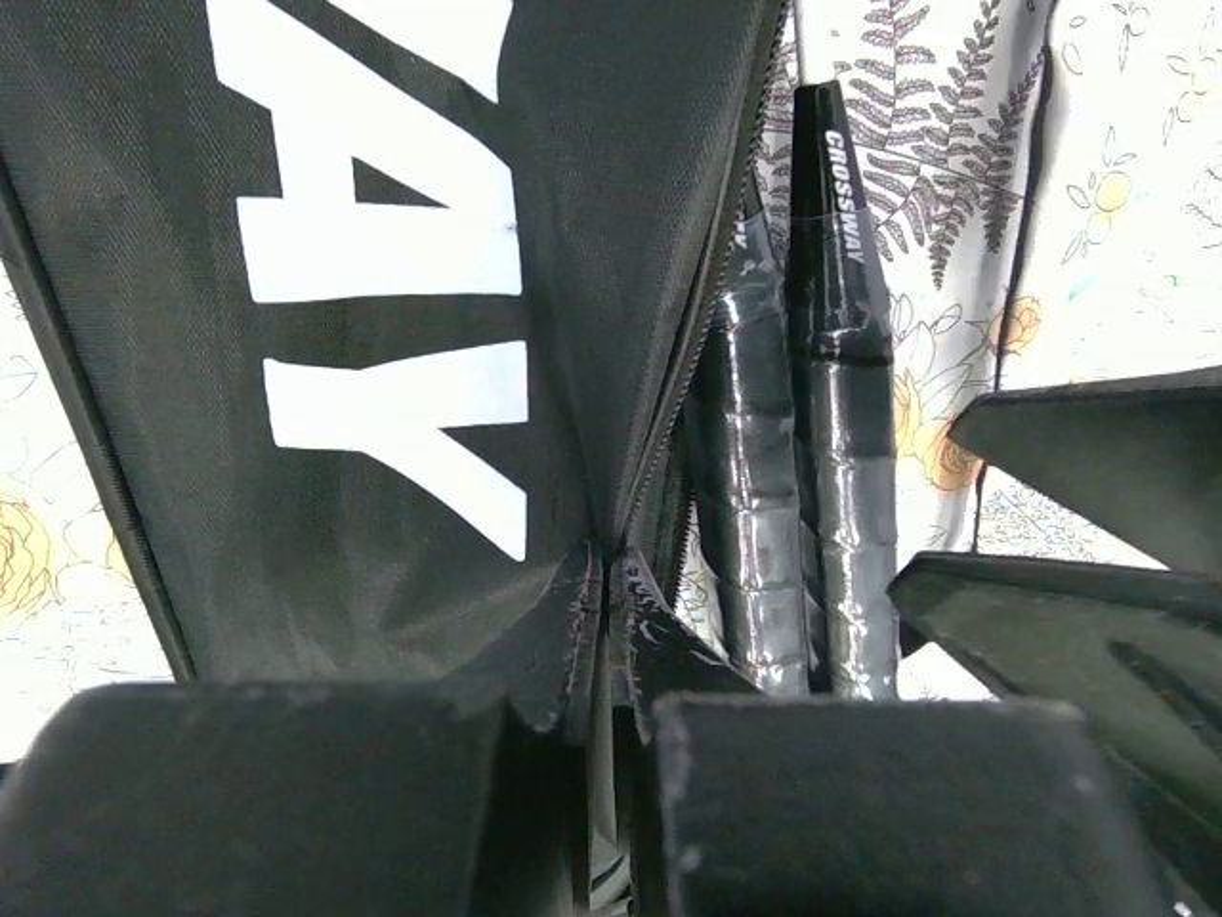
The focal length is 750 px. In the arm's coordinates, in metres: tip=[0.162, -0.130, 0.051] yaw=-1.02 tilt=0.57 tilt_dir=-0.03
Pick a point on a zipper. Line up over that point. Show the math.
Zipper: pixel (663, 549)
Where the gripper would land: (573, 516)
Gap right in the image ≈ 0.025 m
Gap up in the image ≈ -0.015 m
Image right, in the arm's axes = (cos(yaw), sin(yaw)) = (cos(-1.02), sin(-1.02)) = (0.523, -0.852)
Image up, in the arm's axes = (-sin(yaw), cos(yaw)) = (0.852, 0.523)
Move = gap right · image right + gap up · image up = 0.025 · (0.523, -0.852) + (-0.015) · (0.852, 0.523) = (0.000, -0.029) m
Target = tip + move = (0.162, -0.130) + (0.000, -0.029) = (0.162, -0.159) m
Distance to move = √(0.000² + (-0.029)²) = 0.029 m
Lined up already (within 0.02 m)? 0.029 ≥ 0.02, so no
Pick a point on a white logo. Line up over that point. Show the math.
White logo: pixel (316, 247)
Where the gripper would land: (573, 516)
Gap right in the image ≈ -0.047 m
Gap up in the image ≈ 0.061 m
Image right, in the arm's axes = (cos(yaw), sin(yaw)) = (cos(-1.02), sin(-1.02)) = (0.523, -0.852)
Image up, in the arm's axes = (-sin(yaw), cos(yaw)) = (0.852, 0.523)
Move = gap right · image right + gap up · image up = -0.047 · (0.523, -0.852) + 0.061 · (0.852, 0.523) = (0.027, 0.072) m
Target = tip + move = (0.162, -0.130) + (0.027, 0.072) = (0.189, -0.058) m
Distance to move = √(0.027² + 0.072²) = 0.077 m
Lined up already (within 0.02 m)? 0.077 ≥ 0.02, so no
